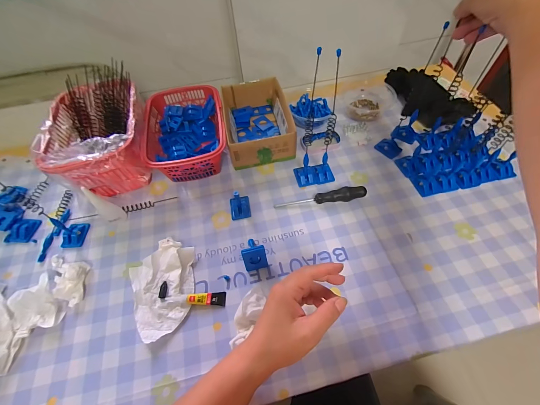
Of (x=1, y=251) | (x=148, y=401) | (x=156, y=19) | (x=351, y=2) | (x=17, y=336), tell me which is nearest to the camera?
(x=148, y=401)

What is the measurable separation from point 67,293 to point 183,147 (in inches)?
12.17

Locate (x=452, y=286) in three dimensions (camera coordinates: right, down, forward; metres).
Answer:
(0.261, 0.121, 0.360)

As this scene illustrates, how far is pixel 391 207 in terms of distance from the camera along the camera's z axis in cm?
43.8

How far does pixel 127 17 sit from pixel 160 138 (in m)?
0.30

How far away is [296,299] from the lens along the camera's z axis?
0.904 ft

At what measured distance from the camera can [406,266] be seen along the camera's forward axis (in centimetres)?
37.9

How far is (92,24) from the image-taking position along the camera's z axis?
54.5 centimetres

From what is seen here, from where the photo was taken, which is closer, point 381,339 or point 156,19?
point 381,339

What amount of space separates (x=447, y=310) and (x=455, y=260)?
0.08 m

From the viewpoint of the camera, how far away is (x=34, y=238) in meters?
0.44

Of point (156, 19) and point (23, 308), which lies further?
point (156, 19)

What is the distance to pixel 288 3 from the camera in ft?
1.59

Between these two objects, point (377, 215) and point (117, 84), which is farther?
point (117, 84)

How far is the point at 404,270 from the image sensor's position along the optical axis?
37.5 centimetres

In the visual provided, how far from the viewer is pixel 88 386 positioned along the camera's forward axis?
0.32m

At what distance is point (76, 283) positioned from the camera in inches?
15.07

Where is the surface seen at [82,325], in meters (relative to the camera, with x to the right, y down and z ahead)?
(-0.268, 0.176, 0.359)

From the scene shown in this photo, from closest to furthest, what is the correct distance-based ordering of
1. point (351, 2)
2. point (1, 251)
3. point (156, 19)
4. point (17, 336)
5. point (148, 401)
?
1. point (148, 401)
2. point (17, 336)
3. point (1, 251)
4. point (351, 2)
5. point (156, 19)

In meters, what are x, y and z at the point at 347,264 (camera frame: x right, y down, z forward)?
(0.119, 0.096, 0.387)

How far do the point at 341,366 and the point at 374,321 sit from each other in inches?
2.87

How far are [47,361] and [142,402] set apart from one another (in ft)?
0.49

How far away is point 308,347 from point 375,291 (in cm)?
16.2
